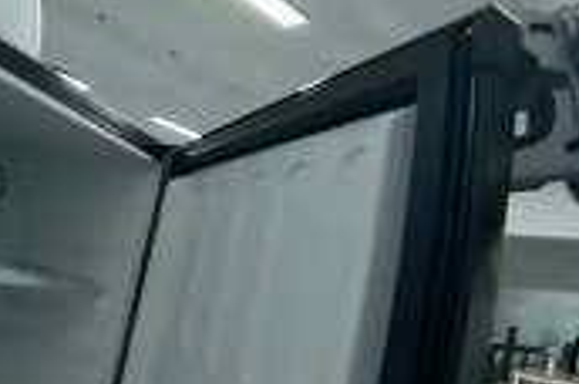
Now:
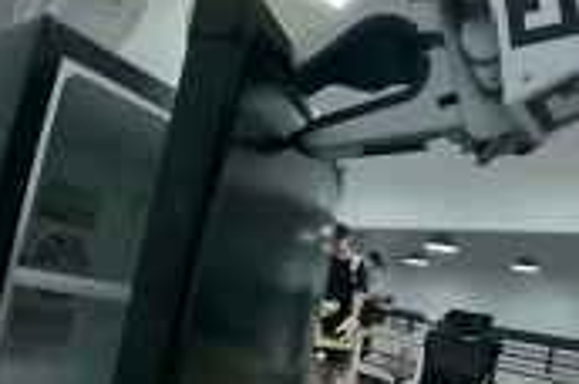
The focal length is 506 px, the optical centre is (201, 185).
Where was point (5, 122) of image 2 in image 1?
out of view
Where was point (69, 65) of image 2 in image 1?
out of view
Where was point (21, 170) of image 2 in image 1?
out of view
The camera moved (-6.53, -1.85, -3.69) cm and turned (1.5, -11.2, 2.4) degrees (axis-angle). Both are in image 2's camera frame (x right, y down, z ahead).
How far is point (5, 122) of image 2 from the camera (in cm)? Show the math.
Same point in image 1: out of view, so can't triangulate
Estimated depth ≈ 31.7 cm
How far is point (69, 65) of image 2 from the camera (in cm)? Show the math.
Same point in image 1: out of view, so can't triangulate
Estimated depth ≈ 34.3 cm
